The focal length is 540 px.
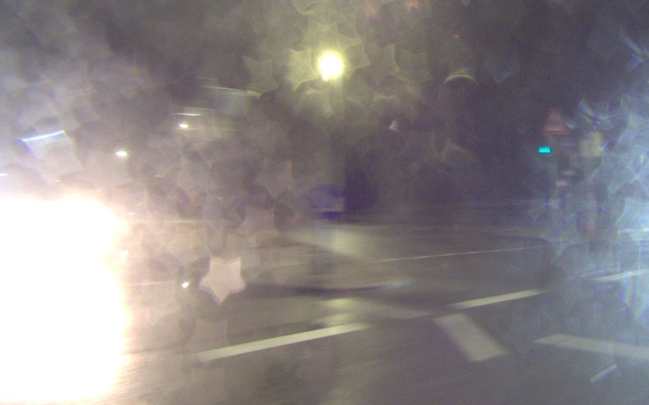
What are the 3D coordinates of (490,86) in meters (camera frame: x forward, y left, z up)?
(33.30, -10.51, 7.08)

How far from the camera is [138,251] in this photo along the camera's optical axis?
12980 millimetres

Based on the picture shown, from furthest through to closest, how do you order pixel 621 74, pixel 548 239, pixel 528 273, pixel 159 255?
pixel 621 74
pixel 548 239
pixel 159 255
pixel 528 273

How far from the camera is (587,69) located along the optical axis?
35.8 metres

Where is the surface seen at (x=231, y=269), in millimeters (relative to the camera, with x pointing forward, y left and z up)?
(9274, 1506, -1067)

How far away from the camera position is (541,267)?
883 centimetres

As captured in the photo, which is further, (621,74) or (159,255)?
(621,74)

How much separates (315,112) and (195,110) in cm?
3054

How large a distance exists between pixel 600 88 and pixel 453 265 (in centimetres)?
2656

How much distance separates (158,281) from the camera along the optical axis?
351 inches

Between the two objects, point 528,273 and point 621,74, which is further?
point 621,74

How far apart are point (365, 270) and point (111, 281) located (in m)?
3.96

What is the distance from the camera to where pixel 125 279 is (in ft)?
30.3

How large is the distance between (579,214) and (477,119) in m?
10.3

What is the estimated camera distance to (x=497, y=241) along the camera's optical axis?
13.5 metres

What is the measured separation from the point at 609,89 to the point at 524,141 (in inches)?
279

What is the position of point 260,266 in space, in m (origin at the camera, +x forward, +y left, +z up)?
(9.04, 1.00, -1.00)

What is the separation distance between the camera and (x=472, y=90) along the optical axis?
37512mm

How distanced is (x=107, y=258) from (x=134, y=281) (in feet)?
13.0

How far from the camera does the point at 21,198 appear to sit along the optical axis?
1284 cm

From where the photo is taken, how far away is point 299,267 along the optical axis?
343 inches

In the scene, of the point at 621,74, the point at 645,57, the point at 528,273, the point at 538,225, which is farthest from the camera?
the point at 621,74

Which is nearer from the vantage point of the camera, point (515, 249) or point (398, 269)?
point (398, 269)
